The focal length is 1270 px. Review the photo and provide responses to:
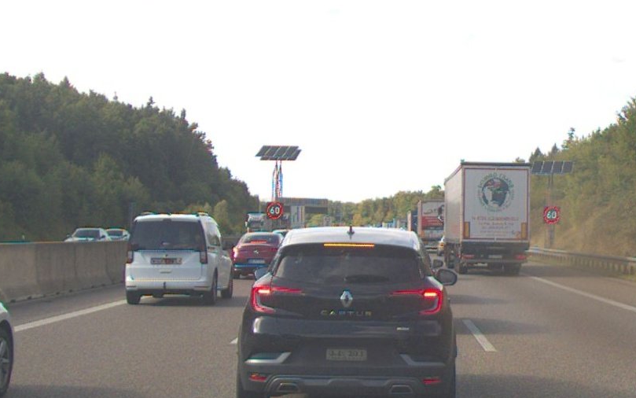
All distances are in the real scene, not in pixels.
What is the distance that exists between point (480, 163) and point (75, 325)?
2734cm

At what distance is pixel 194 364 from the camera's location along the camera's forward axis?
14.9m

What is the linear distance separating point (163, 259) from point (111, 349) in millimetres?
9357

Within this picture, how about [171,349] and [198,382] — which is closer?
[198,382]

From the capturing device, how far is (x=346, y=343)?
9.78 meters

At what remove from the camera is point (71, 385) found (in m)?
12.9

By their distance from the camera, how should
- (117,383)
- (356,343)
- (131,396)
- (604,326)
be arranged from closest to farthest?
(356,343), (131,396), (117,383), (604,326)

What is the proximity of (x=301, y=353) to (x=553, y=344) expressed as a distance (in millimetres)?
8543

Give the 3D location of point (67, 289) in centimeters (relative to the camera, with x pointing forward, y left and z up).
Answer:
(3087, 592, -205)

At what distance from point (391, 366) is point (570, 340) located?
29.3 feet

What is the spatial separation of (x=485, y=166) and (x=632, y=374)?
32446mm

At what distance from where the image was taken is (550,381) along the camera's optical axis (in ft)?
43.3

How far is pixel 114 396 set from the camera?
1202 centimetres

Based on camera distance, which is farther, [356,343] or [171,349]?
[171,349]

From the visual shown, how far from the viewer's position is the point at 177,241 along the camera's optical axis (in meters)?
26.1

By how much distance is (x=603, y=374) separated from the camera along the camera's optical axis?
45.7 ft

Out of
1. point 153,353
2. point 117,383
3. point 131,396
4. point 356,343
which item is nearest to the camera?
point 356,343

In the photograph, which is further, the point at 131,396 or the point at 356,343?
the point at 131,396

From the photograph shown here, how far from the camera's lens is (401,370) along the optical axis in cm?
968

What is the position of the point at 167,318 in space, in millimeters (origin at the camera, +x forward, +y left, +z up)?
(22278, 2591, -1985)

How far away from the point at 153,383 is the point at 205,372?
1106mm

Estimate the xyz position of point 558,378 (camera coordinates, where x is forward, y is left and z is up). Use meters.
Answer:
(13.41, -2.57, -1.84)

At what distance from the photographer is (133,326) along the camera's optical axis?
20355 millimetres
